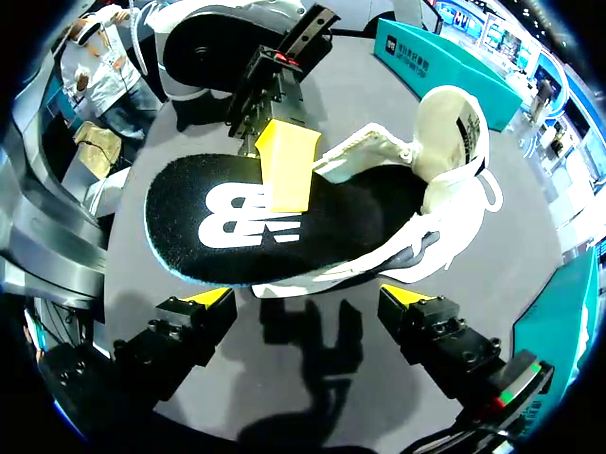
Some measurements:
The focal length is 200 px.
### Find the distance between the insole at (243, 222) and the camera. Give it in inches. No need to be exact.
3 in.

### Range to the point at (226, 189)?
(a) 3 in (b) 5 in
a

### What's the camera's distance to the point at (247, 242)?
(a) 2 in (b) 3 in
b

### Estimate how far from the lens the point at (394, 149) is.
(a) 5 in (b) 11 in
a

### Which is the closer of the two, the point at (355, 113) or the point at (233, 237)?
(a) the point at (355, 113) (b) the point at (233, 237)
b

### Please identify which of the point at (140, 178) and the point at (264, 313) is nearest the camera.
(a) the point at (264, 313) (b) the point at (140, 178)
a

